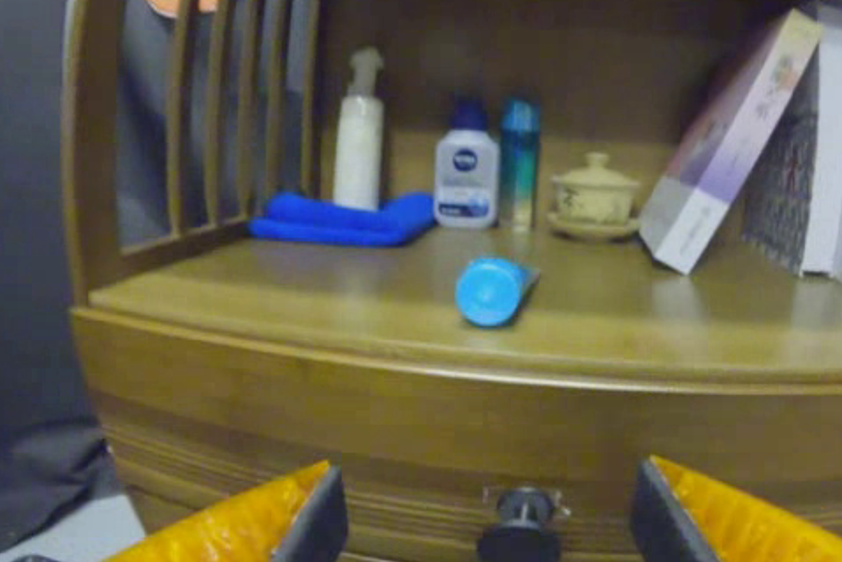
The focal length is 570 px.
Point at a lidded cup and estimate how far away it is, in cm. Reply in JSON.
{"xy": [596, 194], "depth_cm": 49.2}
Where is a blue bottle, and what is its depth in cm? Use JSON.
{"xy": [494, 289], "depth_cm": 27.0}
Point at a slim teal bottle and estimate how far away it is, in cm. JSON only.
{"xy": [520, 162], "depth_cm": 54.8}
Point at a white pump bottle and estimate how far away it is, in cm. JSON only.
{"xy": [360, 131], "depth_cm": 54.4}
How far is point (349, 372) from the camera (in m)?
0.25
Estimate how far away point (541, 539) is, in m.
0.20
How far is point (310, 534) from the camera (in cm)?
10.8
